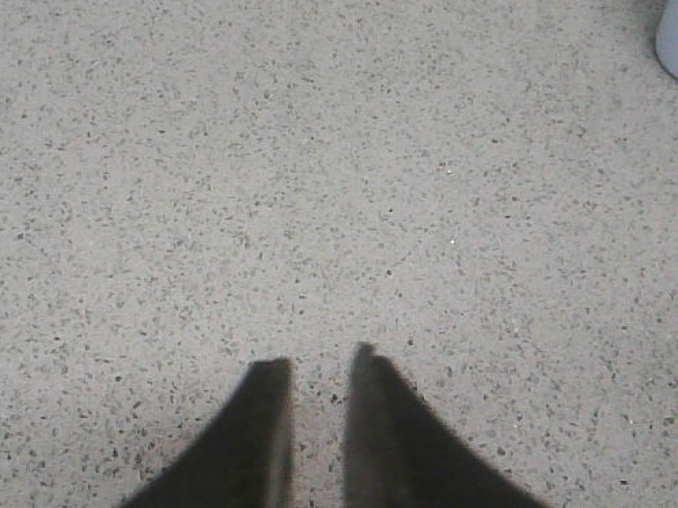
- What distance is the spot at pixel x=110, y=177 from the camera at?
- 31 cm
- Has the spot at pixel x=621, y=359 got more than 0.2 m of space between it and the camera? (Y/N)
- Y
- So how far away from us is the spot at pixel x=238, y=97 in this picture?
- 33 cm
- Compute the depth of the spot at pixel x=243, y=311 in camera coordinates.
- 28 cm
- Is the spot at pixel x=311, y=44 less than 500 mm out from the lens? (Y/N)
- Y
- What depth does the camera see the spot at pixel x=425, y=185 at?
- 32 cm
